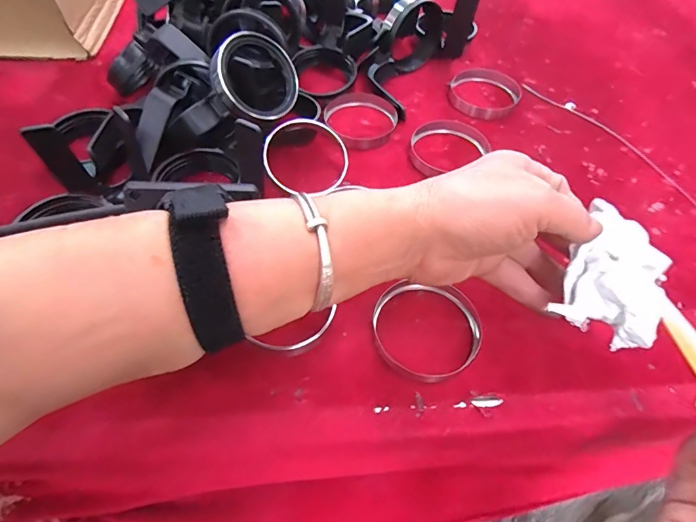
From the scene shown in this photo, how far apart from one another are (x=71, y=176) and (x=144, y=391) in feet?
0.54

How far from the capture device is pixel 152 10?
396 mm

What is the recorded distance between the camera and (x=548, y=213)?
0.633ft

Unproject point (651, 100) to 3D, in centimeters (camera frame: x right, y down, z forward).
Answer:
(32.7, -17.4, 45.7)

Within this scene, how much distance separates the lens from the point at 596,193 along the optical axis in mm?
378

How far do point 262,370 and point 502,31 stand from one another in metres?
0.51

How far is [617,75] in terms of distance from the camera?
0.48m

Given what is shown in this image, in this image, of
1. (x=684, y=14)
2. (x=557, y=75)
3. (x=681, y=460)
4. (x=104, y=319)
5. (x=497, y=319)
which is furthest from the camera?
(x=684, y=14)

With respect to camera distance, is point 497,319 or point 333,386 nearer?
point 333,386

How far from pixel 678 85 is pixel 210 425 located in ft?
1.93

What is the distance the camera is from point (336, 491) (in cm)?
31.5

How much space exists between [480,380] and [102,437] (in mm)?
231

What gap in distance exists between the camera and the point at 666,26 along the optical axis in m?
0.55

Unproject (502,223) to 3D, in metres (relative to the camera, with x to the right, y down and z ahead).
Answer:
(0.069, -0.017, 0.186)

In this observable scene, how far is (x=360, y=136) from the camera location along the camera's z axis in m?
0.40

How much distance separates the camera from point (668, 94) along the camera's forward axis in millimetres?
464

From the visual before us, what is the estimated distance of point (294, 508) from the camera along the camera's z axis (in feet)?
1.01

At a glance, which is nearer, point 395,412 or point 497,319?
point 395,412

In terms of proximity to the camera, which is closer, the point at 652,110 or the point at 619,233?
the point at 619,233

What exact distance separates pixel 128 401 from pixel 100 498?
87 mm

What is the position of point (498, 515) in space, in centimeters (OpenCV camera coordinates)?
(12.9, 21.7, 36.0)

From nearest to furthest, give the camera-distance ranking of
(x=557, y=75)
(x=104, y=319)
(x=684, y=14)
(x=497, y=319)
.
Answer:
1. (x=104, y=319)
2. (x=497, y=319)
3. (x=557, y=75)
4. (x=684, y=14)

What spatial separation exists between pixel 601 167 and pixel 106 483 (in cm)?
47.5
